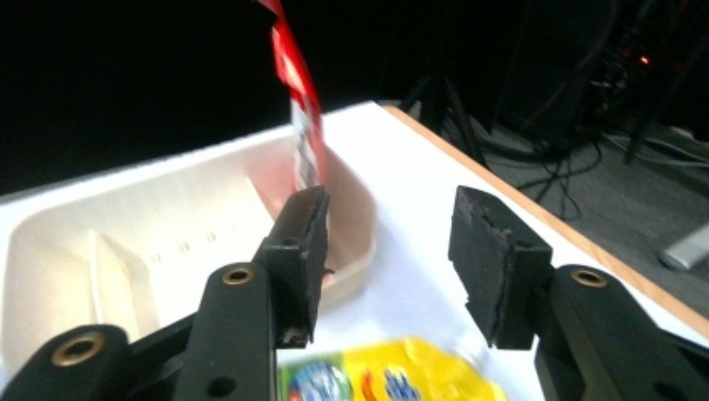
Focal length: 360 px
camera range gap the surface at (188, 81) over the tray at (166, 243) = 85 centimetres
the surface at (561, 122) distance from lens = 138 centimetres
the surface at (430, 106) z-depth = 151 centimetres
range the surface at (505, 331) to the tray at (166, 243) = 33 centimetres
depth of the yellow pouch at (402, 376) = 25 centimetres
